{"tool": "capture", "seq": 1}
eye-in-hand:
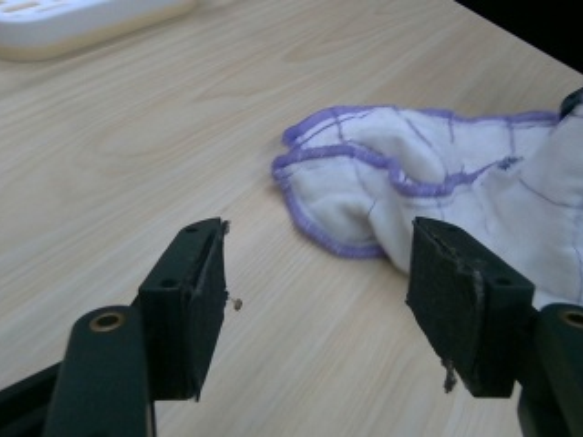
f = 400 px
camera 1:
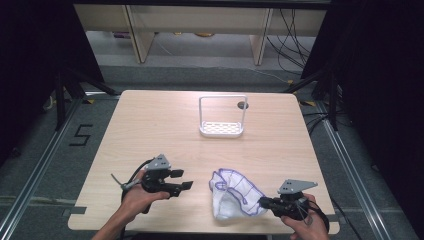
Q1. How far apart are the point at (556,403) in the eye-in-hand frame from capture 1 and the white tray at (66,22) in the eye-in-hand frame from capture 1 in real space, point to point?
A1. 284 mm

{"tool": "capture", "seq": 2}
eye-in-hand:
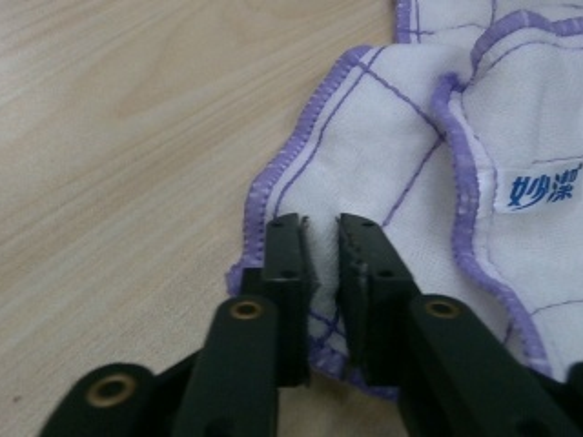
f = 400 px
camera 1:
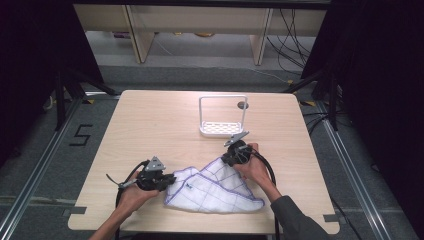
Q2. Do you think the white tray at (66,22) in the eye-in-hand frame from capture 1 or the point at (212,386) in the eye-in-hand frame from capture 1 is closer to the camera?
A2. the point at (212,386) in the eye-in-hand frame from capture 1

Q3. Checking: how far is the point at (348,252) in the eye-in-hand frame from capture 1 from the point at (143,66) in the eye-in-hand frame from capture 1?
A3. 178 mm

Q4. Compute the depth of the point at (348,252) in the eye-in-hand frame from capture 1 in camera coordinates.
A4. 208 mm

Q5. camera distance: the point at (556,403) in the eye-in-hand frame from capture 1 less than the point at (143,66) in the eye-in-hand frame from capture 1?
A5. yes

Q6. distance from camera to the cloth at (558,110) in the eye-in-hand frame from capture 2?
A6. 142 mm

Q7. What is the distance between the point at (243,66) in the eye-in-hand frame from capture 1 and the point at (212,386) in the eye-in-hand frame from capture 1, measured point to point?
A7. 216 mm

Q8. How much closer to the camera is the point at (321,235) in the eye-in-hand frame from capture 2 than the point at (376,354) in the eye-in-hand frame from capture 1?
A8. 79 mm

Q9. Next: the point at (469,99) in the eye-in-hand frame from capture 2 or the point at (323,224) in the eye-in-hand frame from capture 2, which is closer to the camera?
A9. the point at (323,224) in the eye-in-hand frame from capture 2

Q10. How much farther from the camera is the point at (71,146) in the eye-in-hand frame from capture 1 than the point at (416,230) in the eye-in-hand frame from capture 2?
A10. 94 mm

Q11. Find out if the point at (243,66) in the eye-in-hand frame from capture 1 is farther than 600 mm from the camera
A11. no

